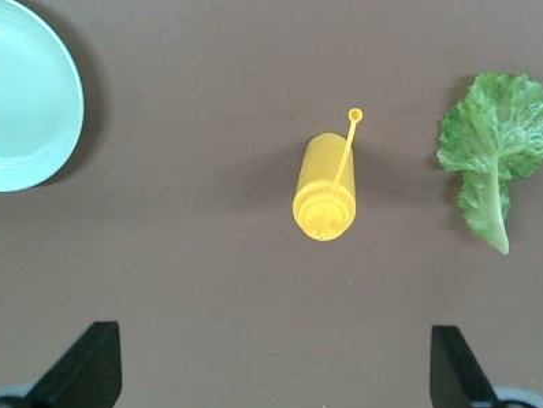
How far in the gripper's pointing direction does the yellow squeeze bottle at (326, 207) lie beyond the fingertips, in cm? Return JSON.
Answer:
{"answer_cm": 22.4}
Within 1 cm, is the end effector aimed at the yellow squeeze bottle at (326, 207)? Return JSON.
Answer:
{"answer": false}
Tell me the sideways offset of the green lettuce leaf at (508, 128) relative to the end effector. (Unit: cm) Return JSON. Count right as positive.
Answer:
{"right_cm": 19.7}
